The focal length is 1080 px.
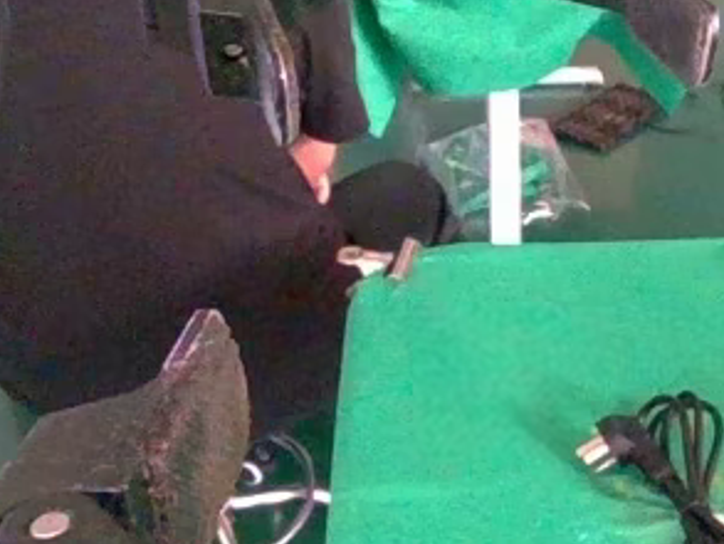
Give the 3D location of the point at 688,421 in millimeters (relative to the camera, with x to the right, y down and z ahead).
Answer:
(229, 105, 732)

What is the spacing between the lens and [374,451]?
0.76 metres

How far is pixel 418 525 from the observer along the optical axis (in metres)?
0.69

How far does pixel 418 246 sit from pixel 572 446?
0.956ft

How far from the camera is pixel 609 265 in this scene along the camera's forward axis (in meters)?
0.92

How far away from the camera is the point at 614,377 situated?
0.79 meters

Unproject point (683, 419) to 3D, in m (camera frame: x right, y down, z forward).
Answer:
(0.226, 0.104, 0.734)

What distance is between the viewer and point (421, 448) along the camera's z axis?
75.2 cm

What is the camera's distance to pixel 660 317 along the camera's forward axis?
33.40 inches

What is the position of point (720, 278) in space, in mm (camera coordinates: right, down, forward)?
(305, 5, 884)

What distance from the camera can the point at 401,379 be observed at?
81.8 cm

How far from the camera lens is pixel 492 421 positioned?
2.517 feet

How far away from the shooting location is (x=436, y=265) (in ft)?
3.09
